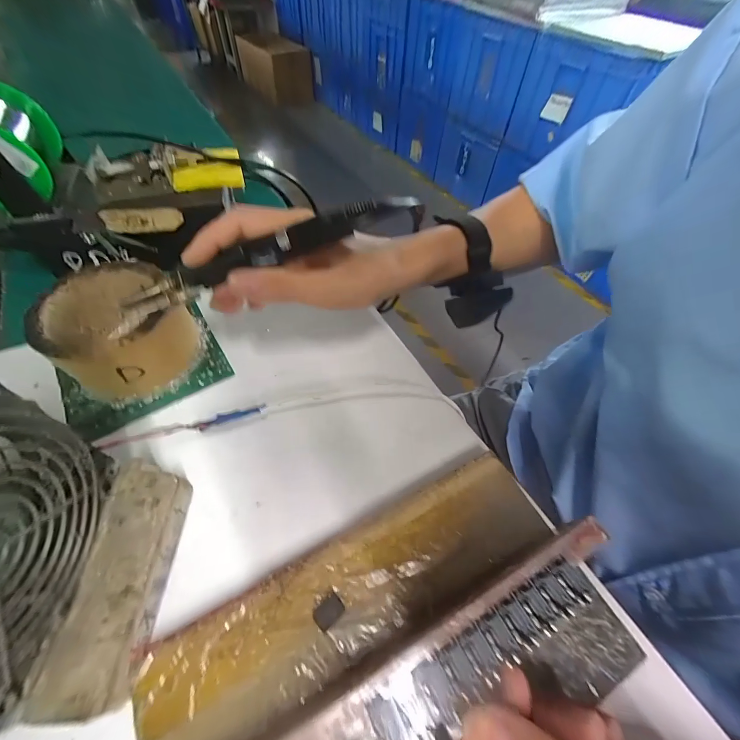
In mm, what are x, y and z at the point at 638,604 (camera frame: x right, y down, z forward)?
(198, 173, 241)

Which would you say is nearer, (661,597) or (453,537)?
(453,537)

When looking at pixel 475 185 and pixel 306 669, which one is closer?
pixel 306 669

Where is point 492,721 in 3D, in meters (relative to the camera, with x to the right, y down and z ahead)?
(0.045, 0.129, 0.120)

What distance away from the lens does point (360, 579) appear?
18.8 cm

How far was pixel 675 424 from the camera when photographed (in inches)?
8.38

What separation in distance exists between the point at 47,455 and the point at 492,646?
0.714 ft

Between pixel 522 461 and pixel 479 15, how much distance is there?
2.099 metres

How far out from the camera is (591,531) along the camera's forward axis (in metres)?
0.165

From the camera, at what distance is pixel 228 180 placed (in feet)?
1.068

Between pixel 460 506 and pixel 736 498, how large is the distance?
154mm

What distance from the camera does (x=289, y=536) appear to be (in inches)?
8.40

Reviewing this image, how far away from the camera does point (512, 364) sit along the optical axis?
1341 mm

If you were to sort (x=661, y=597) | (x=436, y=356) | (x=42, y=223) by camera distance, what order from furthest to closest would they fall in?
(x=436, y=356) > (x=42, y=223) > (x=661, y=597)

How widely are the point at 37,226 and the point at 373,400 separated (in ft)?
1.072

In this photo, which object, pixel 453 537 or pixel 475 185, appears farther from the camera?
pixel 475 185

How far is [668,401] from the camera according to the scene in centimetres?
21.4

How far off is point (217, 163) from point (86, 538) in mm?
334

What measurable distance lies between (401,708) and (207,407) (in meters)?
0.216

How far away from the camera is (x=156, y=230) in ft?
1.009

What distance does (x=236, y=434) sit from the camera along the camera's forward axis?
0.251m

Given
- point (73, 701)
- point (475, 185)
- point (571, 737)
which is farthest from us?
point (475, 185)

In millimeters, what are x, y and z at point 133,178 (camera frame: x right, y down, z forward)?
(-232, -187, 321)
